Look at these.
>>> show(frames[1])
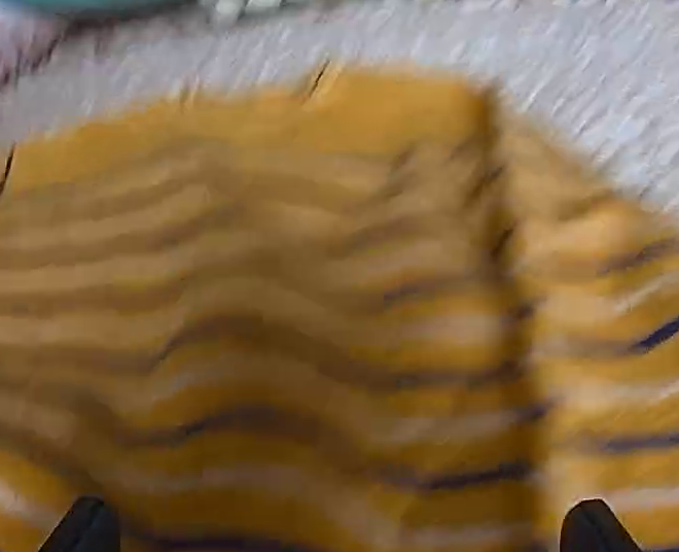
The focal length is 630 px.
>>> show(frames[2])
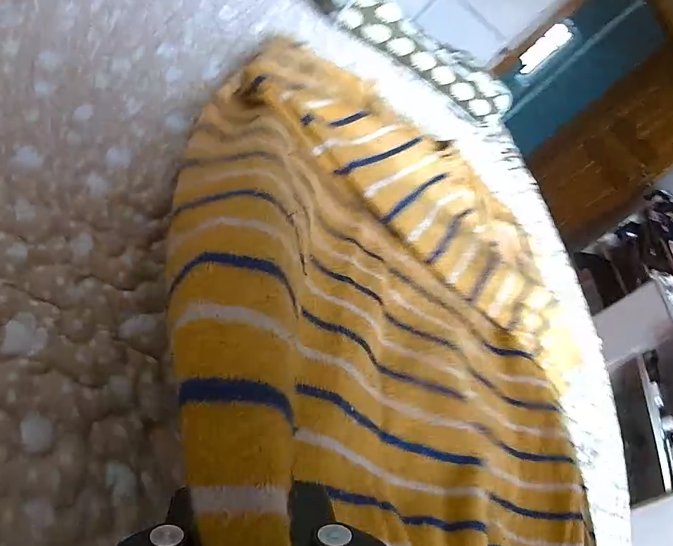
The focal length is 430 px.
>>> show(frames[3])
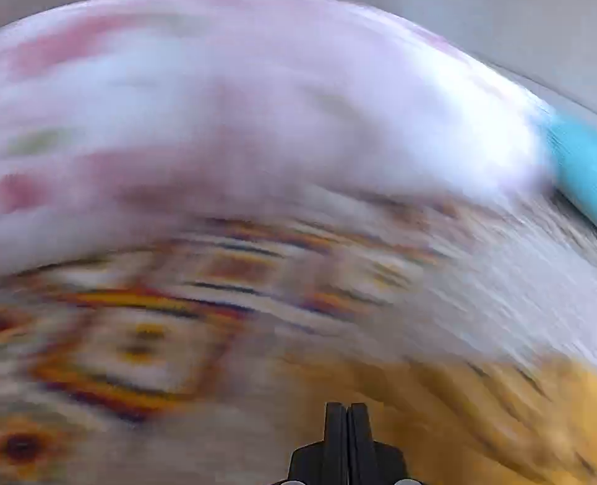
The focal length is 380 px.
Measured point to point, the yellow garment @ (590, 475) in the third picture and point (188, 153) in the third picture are 43.3 centimetres apart.
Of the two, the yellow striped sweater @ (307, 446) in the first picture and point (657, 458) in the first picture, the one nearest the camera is point (657, 458) in the first picture.
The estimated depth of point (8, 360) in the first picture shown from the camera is 27.8 centimetres.
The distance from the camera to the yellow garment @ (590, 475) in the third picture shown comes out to 18.0 centimetres.
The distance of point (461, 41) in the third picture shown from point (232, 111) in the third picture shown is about 196.4 centimetres.
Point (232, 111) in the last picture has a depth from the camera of 33.2 centimetres.
